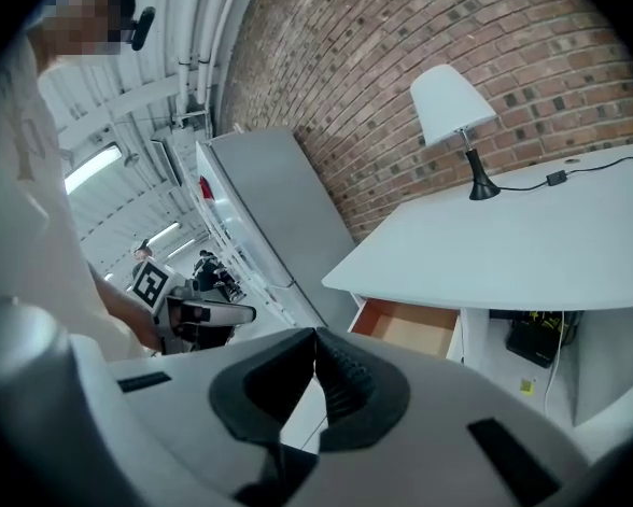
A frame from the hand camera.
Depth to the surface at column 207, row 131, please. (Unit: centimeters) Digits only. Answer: 155.0
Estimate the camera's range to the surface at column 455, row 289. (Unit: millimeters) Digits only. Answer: 191
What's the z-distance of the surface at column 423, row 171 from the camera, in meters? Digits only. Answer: 0.590
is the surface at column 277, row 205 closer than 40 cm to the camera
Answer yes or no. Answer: No.
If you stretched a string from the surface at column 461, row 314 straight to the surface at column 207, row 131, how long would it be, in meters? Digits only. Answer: 2.693
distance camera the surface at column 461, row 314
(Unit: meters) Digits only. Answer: 0.245
